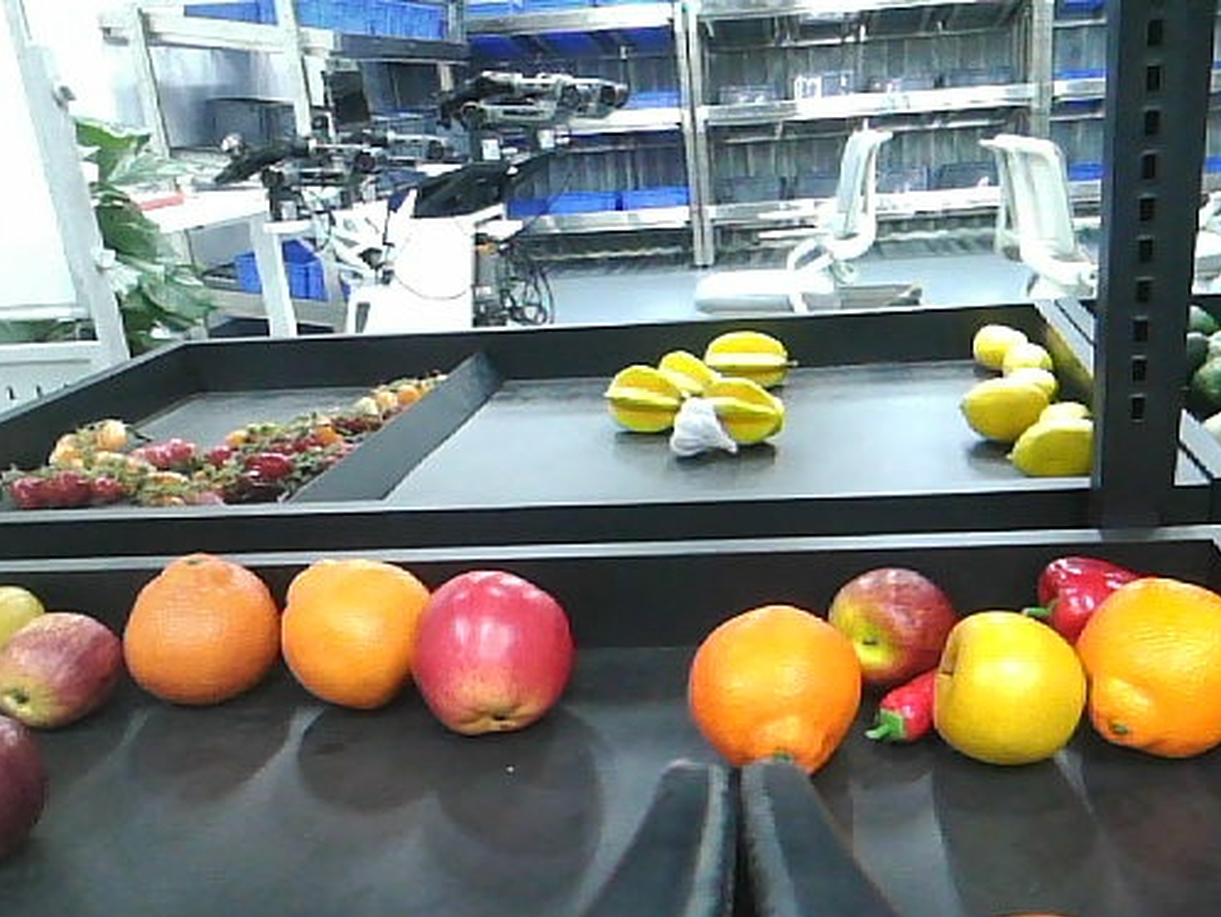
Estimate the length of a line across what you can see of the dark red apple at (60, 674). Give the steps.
True size ~ 6.7 cm
Opposite edges: (17, 631), (95, 709)
Size in the image = sqrt((95 - 17)**2 + (709 - 631)**2) = 110 px
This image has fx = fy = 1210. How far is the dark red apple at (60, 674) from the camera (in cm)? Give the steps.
Distance = focal length * true size / size in the image = 1210 * 6.7 / 110 = 73.7 cm
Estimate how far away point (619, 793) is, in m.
0.67
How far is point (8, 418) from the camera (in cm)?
130.0
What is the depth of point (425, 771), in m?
0.70
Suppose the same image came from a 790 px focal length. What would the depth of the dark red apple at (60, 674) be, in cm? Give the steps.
Distance = focal length * true size / size in the image = 790 * 6.7 / 110 = 48.1 cm
